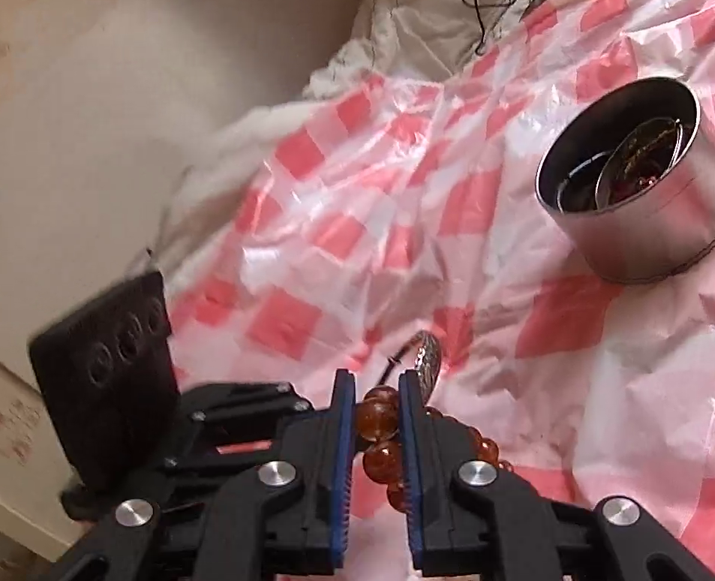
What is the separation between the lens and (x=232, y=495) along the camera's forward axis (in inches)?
2.85

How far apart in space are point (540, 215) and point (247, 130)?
42.5 centimetres

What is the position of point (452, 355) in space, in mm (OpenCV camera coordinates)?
(64, 44, 307)

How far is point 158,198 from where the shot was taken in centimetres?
79.7

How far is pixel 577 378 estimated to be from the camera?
0.599 ft

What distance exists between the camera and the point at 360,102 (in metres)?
0.600

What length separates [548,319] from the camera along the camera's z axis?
220mm

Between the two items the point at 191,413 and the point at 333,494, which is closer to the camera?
the point at 333,494

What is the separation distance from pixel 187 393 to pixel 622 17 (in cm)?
44.6

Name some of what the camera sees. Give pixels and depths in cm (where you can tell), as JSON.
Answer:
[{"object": "amber beads", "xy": [380, 416], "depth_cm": 12.2}, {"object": "silver bangle", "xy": [425, 359]}]

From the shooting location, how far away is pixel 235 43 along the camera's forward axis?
0.886m

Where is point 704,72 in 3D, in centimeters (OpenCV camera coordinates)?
(21.5, -13.4, 20.2)

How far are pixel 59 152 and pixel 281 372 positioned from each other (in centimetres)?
66.0

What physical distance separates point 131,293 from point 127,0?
964 millimetres

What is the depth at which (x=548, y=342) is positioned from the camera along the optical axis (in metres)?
0.210

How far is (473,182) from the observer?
35.0cm

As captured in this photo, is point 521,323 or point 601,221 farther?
point 521,323

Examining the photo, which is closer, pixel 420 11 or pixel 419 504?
pixel 419 504
